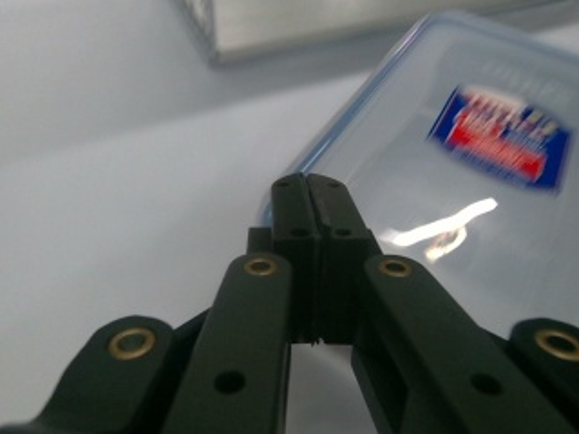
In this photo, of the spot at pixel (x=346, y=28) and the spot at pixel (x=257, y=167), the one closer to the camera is the spot at pixel (x=257, y=167).
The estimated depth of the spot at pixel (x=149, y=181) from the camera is 21.2 cm.
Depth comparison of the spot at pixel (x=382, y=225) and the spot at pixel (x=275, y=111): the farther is the spot at pixel (x=275, y=111).
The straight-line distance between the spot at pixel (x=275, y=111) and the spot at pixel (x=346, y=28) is 11.1 cm.
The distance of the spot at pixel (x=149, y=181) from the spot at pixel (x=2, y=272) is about 8.0 cm.
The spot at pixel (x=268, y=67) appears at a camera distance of 27.6 cm.
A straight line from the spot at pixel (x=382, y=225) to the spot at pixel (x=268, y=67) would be 14.9 cm long.
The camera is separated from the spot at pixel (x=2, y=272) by 17.6 cm.
